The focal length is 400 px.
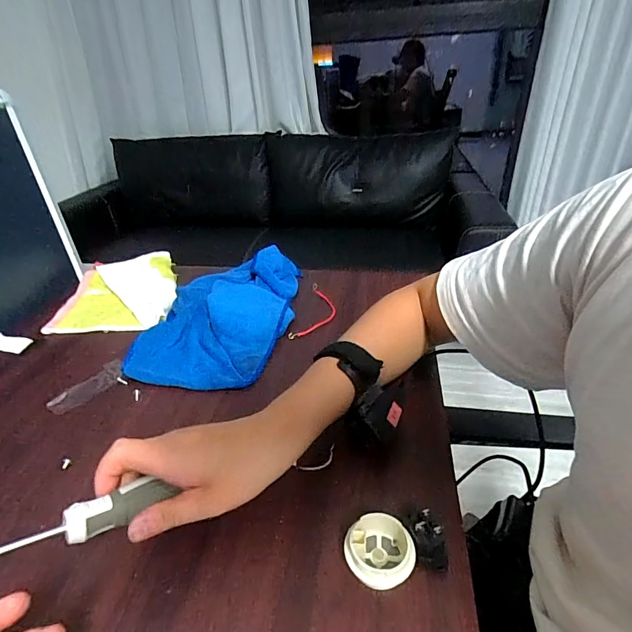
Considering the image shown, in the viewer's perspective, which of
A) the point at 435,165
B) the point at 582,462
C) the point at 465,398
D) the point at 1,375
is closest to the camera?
the point at 582,462

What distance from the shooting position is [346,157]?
2.272m

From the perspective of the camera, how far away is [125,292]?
0.628 m

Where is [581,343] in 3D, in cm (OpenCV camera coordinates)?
(16.6, 1.7, 24.9)

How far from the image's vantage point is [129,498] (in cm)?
26.7

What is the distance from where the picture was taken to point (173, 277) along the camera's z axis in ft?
2.226

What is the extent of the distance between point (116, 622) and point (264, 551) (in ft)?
0.333

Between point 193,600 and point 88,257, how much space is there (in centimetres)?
241.4

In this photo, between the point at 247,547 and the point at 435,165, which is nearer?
the point at 247,547

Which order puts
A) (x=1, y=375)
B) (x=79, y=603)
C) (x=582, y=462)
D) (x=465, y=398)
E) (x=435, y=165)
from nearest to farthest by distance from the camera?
(x=582, y=462), (x=79, y=603), (x=1, y=375), (x=465, y=398), (x=435, y=165)

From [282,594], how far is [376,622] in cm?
6.4

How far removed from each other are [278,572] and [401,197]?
1.854m

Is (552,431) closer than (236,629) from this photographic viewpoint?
No

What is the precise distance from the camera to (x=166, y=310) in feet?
1.822

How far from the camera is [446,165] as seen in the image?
1.955 meters

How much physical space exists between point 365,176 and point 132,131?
119.7 cm

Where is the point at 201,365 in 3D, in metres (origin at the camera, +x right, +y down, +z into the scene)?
(-0.135, 0.058, 0.469)

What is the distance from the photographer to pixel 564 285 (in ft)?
0.874

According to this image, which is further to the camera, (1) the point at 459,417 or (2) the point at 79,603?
(1) the point at 459,417

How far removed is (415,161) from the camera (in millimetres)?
1828

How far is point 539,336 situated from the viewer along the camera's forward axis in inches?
12.05

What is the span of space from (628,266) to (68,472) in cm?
45.3

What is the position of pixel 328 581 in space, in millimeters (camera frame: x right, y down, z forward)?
(9, 182, 274)
